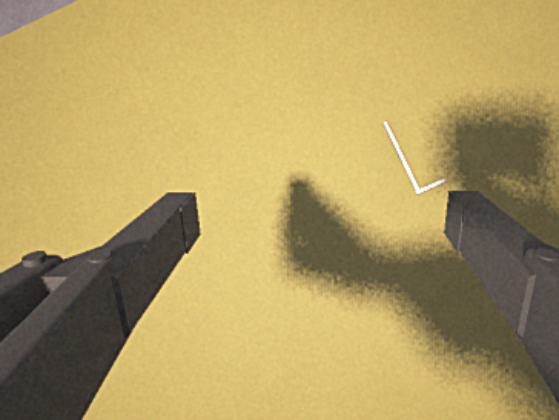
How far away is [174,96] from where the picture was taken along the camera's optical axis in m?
0.275

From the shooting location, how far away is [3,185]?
0.308 meters

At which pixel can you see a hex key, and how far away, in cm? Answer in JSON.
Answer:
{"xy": [406, 165], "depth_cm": 22.8}

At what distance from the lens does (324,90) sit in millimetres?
247

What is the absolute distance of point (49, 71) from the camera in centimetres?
30.3

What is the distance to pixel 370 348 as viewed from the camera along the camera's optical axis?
23.4cm

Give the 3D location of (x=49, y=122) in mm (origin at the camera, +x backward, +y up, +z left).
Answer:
(-301, 71, 175)

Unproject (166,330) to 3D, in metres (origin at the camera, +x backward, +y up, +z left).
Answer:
(-0.269, -0.079, 0.074)

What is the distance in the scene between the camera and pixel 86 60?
295mm

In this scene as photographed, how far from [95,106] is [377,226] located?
0.229 m

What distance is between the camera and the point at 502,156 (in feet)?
0.708

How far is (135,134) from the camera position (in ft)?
0.924
